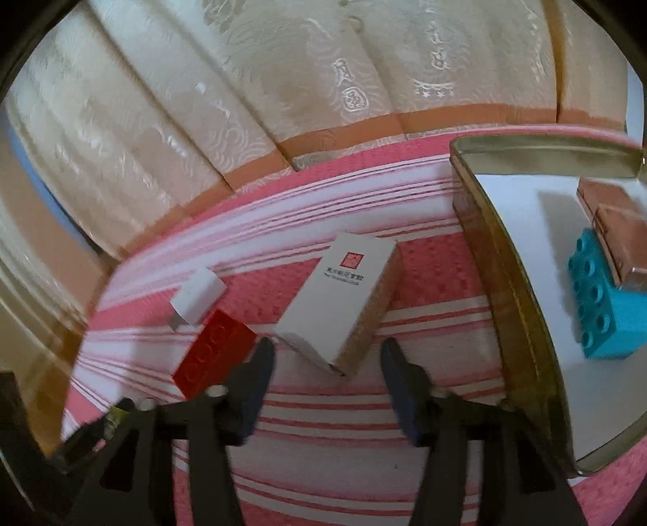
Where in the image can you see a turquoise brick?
(603, 308)

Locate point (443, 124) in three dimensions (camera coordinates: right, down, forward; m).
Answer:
(0.147, -0.193, 0.243)

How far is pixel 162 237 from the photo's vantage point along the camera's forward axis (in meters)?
0.370

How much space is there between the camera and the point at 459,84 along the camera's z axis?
0.636 feet

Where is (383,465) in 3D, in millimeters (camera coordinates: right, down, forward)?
(26, 86, 89)

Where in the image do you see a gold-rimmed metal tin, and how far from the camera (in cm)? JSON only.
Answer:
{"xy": [502, 259], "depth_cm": 8.5}

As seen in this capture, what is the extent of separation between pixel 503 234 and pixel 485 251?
1.10 inches

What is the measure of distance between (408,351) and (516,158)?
6.66 inches

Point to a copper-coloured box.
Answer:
[615, 227]

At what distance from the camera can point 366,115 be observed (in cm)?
24.1

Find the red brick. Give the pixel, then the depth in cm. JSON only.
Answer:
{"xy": [214, 352], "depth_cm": 14.2}

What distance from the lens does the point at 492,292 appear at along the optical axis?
0.351ft

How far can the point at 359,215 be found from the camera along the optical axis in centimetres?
20.1

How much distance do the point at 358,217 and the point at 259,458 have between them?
0.616 feet

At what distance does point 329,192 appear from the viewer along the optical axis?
24.0 cm

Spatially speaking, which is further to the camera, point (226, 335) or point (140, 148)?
point (140, 148)

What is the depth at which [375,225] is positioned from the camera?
0.613 ft

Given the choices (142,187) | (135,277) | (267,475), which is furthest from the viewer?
(135,277)

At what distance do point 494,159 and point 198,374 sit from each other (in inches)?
10.10

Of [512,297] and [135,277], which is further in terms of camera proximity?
[135,277]

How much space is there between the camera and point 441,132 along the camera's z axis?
9.75 inches
